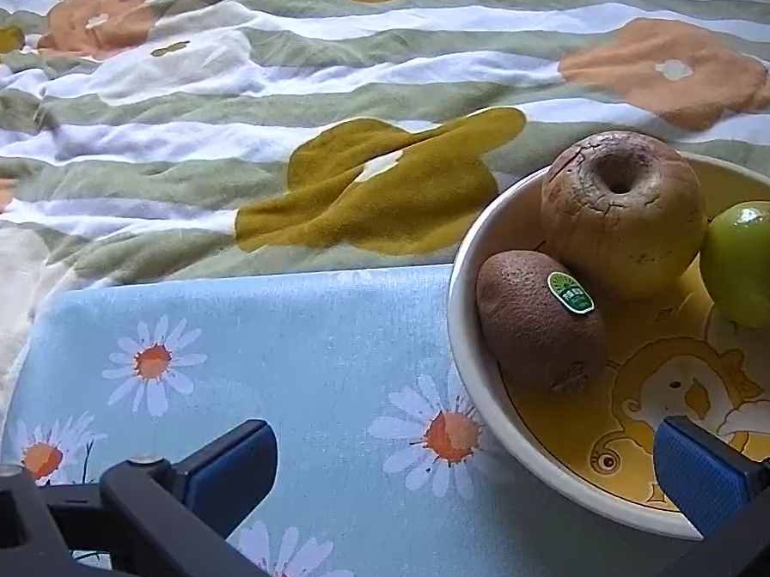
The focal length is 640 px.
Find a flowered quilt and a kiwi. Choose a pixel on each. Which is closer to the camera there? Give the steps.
Flowered quilt: at (3, 137), depth ≈ 73.1 cm
Kiwi: at (543, 328), depth ≈ 23.3 cm
Comparison: 23.3 < 73.1
Closer: kiwi
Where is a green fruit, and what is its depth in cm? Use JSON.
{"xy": [758, 258], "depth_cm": 24.3}
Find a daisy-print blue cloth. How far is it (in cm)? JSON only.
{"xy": [395, 502], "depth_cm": 23.0}
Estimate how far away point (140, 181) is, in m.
0.657
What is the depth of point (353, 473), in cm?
23.7
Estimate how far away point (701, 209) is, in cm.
25.1
